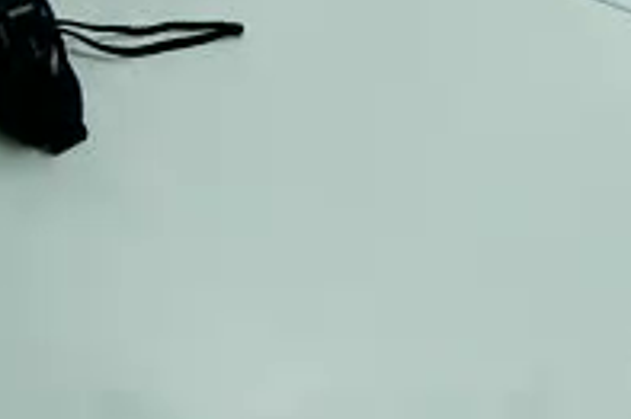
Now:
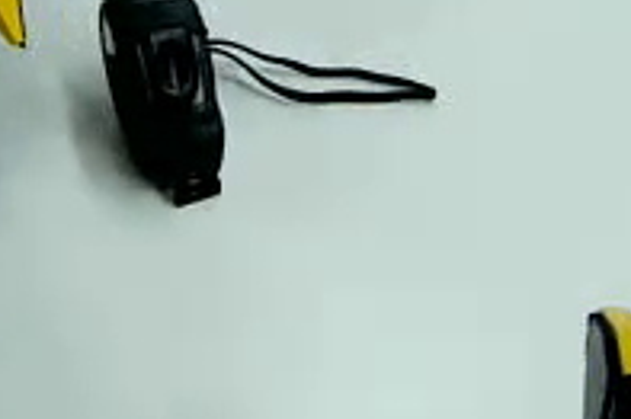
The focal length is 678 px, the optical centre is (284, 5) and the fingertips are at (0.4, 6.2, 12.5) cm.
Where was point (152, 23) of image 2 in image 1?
[5, 5]
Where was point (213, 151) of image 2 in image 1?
[74, 103]
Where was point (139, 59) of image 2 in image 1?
[1, 34]
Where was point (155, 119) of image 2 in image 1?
[20, 87]
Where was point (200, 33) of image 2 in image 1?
[45, 8]
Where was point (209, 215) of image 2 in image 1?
[83, 156]
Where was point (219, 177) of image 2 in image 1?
[84, 124]
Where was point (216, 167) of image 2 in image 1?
[79, 116]
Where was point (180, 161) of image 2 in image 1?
[49, 117]
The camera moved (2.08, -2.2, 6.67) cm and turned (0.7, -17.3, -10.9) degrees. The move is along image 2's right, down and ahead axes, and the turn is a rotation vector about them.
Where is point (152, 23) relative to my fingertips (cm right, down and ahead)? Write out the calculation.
Same point in image 1: (5, 5)
Lens distortion: too large to triangulate
Estimated depth ~ 30.3 cm
Right of the camera = (x - centre x) * depth / focal length = (152 - 284) * 30.3 / 678 = -5.9 cm
Down from the camera = (y - centre y) * depth / focal length = (23 - 5) * 30.3 / 678 = 0.8 cm
From the fingertips = (right, down, depth) - fingertips = (-5.9, 0.8, 30.3) - (0.4, 6.2, 12.5) = (-6.3, -5.4, 17.8) cm
Is that point where the fingertips would close? no
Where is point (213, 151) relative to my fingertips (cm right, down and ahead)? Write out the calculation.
Same point in image 1: (74, 103)
Lens distortion: small
Without the rotation = (74, 103) rotated by (-0.7, 17.3, 10.9) degrees = (269, 86)
Disparity in y = 86 - 151 = -65 px
Pixels from centre = 86 - 5 = 81 px
Depth = (focal length * move down - pixels from centre * move ahead) / disparity = (678 * (-2.2) - 81 * 6.67) / (-65) = (-1491.6 - 540.27) / (-65) = -2031.87 / (-65) = 31.3 cm
Right of the camera ~ -3.3 cm
Down from the camera ~ 6.9 cm
From the fingertips = (right, down, depth) - fingertips = (-3.3, 6.9, 31.3) - (0.4, 6.2, 12.5) = (-3.7, 0.7, 18.8) cm
Is that point where the fingertips would close? no
